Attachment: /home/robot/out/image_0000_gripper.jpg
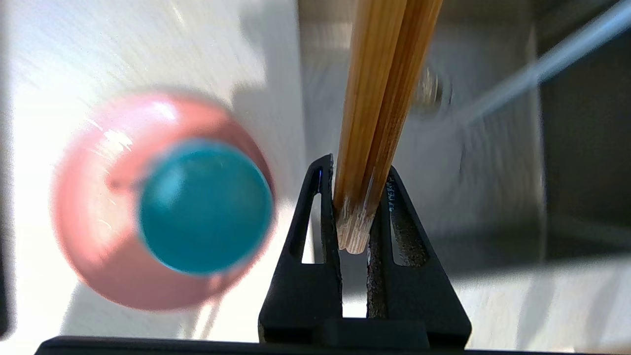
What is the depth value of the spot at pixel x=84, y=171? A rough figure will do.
30cm.
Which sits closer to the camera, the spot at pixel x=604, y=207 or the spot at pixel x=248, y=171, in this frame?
The spot at pixel x=248, y=171.
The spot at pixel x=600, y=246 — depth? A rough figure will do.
49cm.
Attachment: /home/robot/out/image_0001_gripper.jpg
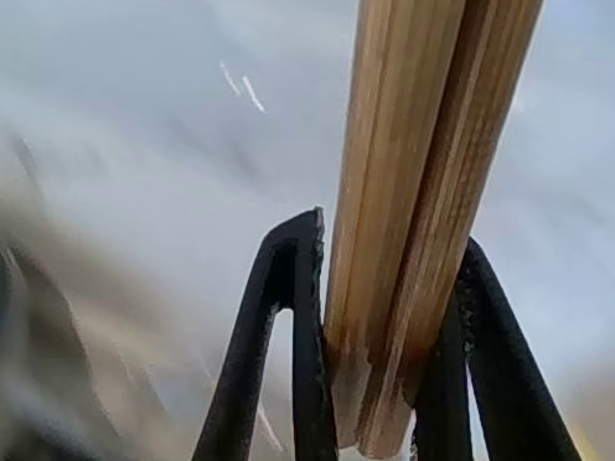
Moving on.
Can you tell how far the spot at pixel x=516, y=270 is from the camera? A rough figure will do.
42cm.
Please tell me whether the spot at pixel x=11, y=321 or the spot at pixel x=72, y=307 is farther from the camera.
The spot at pixel x=72, y=307.
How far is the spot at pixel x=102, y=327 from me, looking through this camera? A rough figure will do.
59cm.
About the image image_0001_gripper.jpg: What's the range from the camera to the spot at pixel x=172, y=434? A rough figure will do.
54cm.
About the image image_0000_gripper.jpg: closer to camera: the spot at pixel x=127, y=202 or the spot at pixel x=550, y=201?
The spot at pixel x=127, y=202.
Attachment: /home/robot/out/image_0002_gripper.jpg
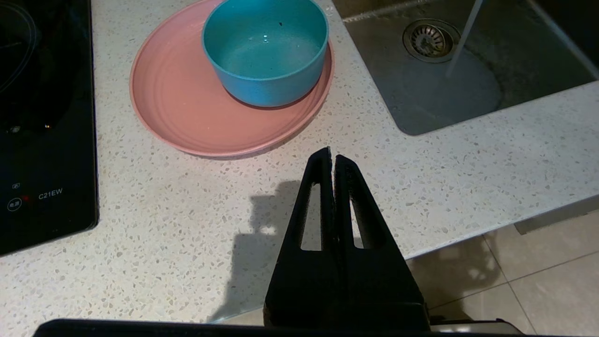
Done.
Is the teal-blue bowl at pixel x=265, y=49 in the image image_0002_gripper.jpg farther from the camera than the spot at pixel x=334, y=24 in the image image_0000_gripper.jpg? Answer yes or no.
No.
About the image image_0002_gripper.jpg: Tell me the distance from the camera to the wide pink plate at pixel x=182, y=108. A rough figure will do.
31cm.
